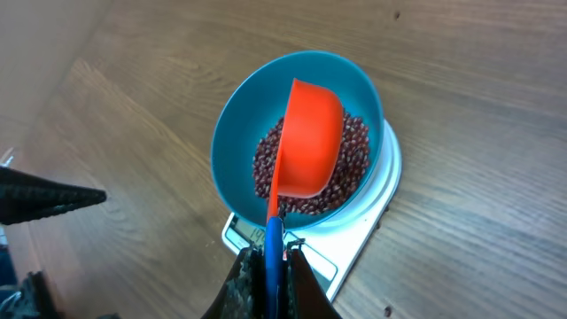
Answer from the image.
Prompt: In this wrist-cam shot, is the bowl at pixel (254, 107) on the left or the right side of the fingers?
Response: Left.

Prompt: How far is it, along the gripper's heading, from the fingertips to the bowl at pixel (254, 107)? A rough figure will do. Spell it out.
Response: Twenty-four centimetres.

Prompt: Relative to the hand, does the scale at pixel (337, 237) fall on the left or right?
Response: Right.

